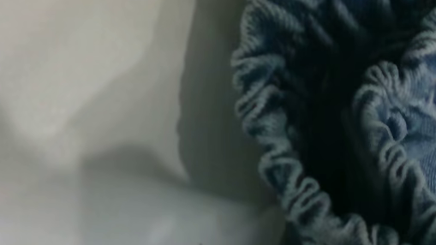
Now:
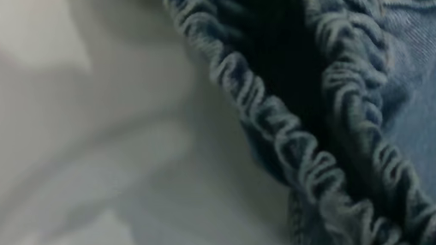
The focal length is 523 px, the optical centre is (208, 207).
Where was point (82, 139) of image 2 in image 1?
out of view
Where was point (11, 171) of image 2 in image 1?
out of view
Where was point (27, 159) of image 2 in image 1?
out of view
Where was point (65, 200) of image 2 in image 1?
out of view
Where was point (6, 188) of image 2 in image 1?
out of view
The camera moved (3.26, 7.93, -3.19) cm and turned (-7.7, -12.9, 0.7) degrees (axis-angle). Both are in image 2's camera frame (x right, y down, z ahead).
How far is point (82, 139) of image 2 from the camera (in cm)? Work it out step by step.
Match in image 1: out of view, so can't triangulate
Depth ≈ 18.1 cm
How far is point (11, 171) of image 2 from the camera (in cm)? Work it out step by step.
Match in image 1: out of view, so can't triangulate
Depth ≈ 17.1 cm
